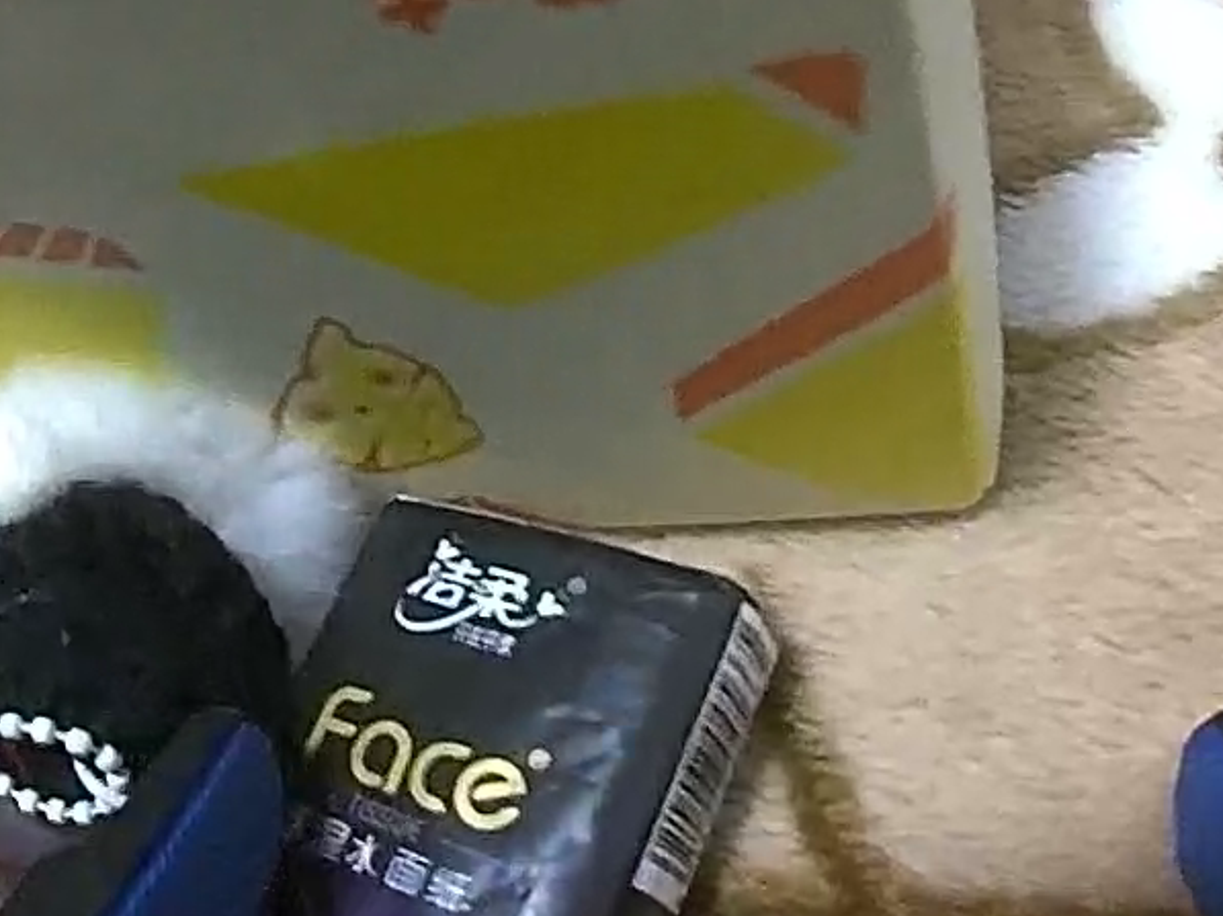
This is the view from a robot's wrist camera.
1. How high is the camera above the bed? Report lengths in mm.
124 millimetres
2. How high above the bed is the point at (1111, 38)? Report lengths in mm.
0 millimetres
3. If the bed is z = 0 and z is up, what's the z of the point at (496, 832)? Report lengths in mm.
21 millimetres
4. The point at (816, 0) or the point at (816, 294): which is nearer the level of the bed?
the point at (816, 294)
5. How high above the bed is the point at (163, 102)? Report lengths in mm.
76 millimetres
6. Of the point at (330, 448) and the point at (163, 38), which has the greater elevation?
the point at (163, 38)
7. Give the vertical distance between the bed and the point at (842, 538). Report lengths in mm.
0 millimetres
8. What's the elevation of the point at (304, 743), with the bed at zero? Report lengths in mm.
22 millimetres
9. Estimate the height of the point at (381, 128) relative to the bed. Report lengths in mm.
68 millimetres
